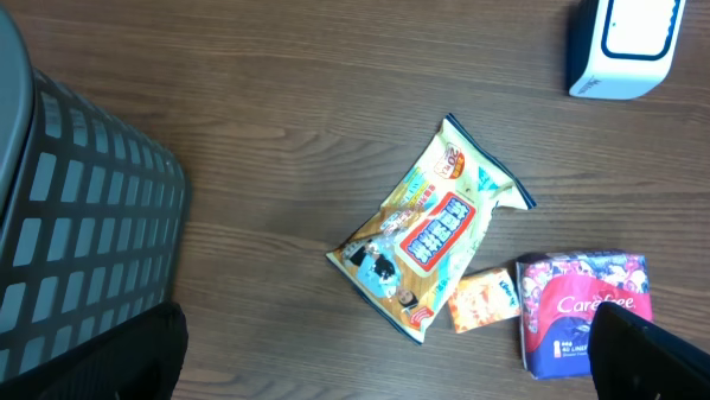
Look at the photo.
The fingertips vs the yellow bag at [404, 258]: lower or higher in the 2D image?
The fingertips are lower in the 2D image.

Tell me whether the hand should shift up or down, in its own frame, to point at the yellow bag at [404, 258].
Move the gripper down.

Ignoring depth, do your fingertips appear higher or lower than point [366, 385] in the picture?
In the picture, the fingertips appear higher than point [366, 385].

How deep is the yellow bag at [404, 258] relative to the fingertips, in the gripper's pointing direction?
About 26.4 centimetres, forward only.

